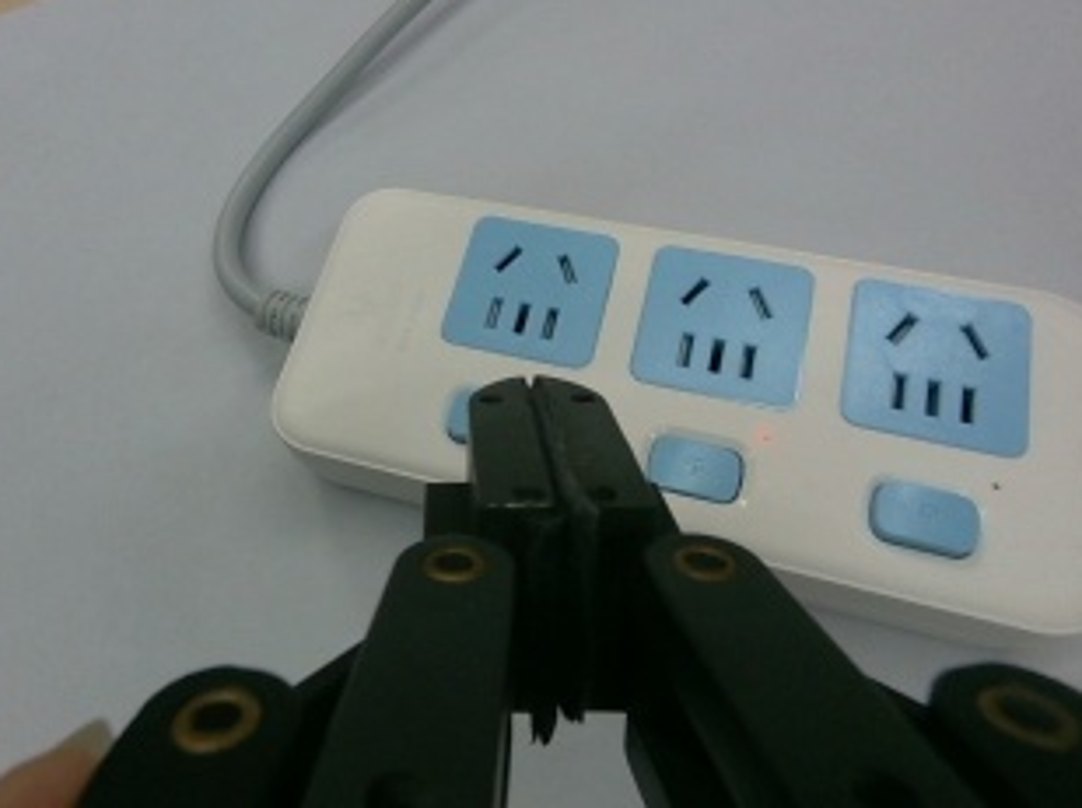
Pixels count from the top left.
Operator: Which way should the blue switch button at pixel (926, 519) slide to get farther from the centre of the photo, left or right?
Robot: right
Operator: Dragging the power strip at pixel (863, 407) to the left in the image: toward the centre or away from the centre?
Robot: toward the centre
